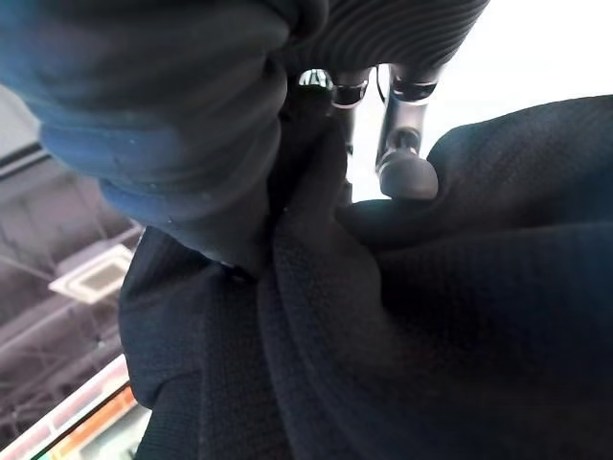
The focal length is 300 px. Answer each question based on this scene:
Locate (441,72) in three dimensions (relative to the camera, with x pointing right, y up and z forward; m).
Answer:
(0.050, 0.058, 0.104)

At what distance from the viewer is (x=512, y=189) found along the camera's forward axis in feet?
0.27

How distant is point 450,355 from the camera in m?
0.06

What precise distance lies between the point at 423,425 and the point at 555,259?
0.124 feet

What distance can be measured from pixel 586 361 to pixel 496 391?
0.053 feet

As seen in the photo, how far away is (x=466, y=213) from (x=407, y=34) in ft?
0.16

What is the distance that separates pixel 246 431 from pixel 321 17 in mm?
83

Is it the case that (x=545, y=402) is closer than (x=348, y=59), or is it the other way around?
(x=545, y=402)

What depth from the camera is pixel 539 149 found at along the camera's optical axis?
0.08 m

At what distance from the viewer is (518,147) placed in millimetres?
82

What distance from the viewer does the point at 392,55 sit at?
8.5 centimetres

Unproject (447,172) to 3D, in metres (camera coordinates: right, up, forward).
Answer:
(0.045, 0.021, 0.090)

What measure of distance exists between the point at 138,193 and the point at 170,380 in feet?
0.16

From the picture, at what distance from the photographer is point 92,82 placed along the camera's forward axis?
1.49 inches

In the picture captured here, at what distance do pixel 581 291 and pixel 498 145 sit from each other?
0.05 metres

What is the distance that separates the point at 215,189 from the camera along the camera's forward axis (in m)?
0.06

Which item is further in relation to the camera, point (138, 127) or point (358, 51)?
point (358, 51)

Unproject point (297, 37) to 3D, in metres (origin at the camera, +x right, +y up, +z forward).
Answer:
(0.001, 0.042, 0.062)

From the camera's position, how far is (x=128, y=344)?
0.09 meters

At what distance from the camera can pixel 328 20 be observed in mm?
68

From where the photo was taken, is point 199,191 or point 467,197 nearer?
point 199,191
